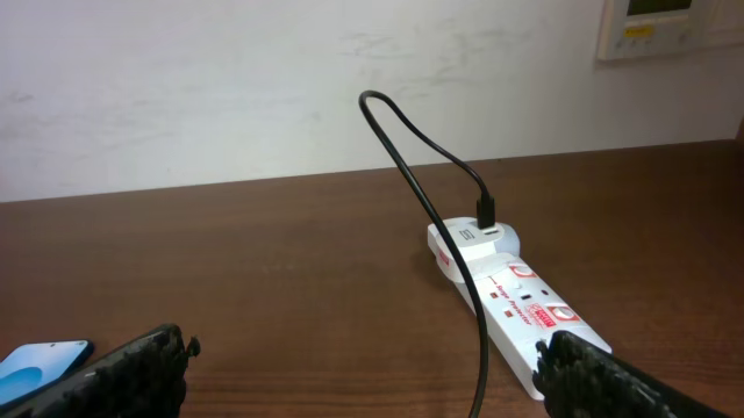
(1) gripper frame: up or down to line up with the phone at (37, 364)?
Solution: Down
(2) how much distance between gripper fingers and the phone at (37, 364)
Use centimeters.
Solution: About 36.8 centimeters
